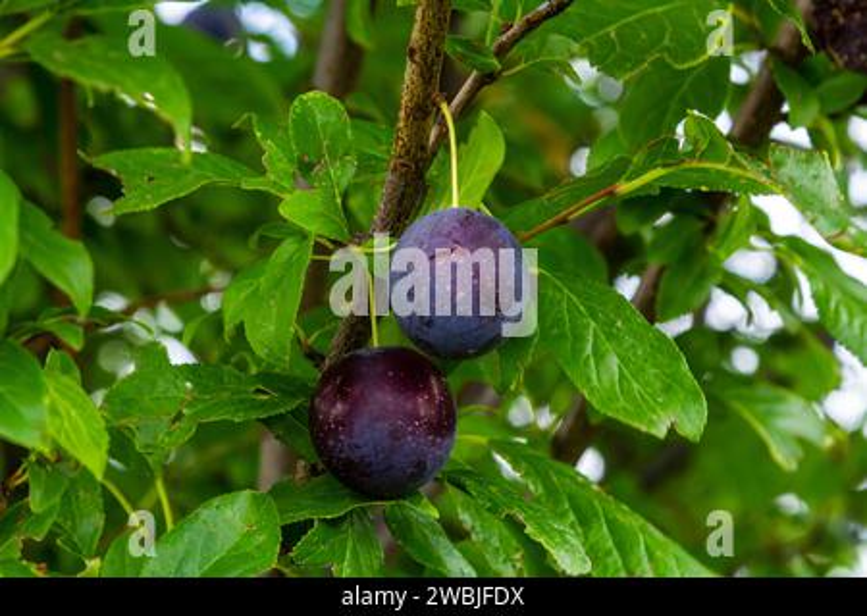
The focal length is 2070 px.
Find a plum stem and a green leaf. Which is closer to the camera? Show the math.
Plum stem: at (451, 153), depth ≈ 51.9 cm
Green leaf: at (602, 520), depth ≈ 57.8 cm
Compare the depths: 51.9 < 57.8
Closer: plum stem
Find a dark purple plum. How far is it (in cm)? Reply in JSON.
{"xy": [461, 247], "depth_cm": 49.8}
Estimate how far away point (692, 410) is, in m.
0.527
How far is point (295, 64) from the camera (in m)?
0.853
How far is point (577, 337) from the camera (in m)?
0.540
